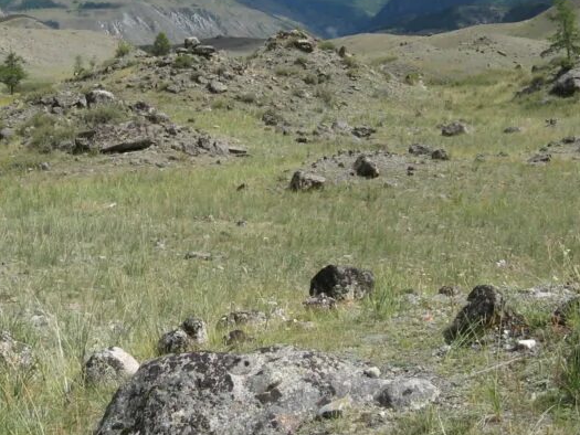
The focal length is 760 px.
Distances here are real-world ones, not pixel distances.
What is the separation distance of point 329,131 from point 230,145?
6.93 meters

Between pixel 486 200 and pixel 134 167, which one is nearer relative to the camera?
pixel 486 200

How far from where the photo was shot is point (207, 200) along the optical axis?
18.0 m

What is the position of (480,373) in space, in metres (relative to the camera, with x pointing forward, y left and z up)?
(5.35, -1.25, -1.03)

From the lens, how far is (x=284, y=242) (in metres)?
14.1

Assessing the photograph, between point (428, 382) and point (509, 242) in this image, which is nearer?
point (428, 382)

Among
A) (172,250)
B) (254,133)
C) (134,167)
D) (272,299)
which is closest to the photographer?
(272,299)

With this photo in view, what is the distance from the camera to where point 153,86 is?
3649 centimetres

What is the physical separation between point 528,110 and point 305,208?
25.6 metres

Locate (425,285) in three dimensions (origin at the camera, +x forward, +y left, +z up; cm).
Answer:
(976, -166, -82)

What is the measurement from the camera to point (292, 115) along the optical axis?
3563 cm

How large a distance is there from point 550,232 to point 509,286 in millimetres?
6564

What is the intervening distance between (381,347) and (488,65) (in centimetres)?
6918

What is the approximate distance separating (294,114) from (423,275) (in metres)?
25.8

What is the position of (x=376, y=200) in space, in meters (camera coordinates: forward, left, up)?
(18.14, -1.99, 0.42)

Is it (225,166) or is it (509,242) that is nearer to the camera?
(509,242)

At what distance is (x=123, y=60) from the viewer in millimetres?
47007

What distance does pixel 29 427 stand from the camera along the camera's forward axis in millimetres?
4379

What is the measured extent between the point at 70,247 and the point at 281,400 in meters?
8.69

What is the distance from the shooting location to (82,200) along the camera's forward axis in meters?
18.4

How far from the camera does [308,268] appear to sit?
12068 mm

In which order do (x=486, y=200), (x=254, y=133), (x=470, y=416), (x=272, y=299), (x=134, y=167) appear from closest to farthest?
(x=470, y=416) < (x=272, y=299) < (x=486, y=200) < (x=134, y=167) < (x=254, y=133)

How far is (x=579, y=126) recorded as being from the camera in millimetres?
31869
